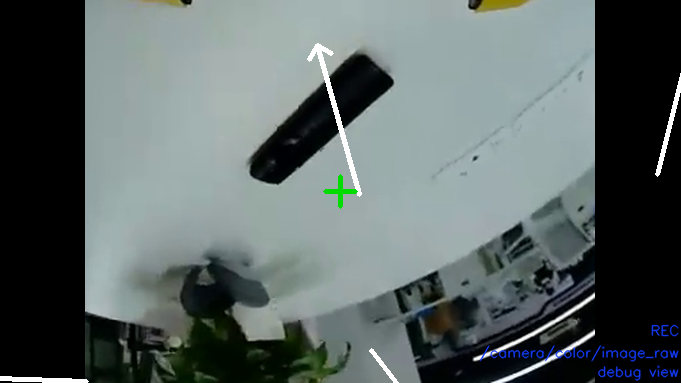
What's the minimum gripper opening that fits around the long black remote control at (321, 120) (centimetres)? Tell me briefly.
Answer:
roughly 4.1 cm
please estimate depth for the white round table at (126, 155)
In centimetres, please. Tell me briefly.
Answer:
Maybe 23.1 cm.
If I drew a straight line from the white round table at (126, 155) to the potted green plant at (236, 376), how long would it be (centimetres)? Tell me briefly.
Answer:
About 41.5 cm.
